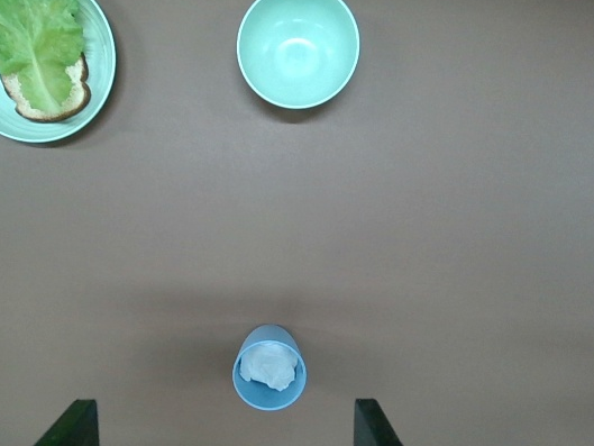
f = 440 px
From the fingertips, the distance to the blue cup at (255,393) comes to 356 millimetres.
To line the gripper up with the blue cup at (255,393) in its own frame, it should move 10 millimetres right and 140 millimetres down.
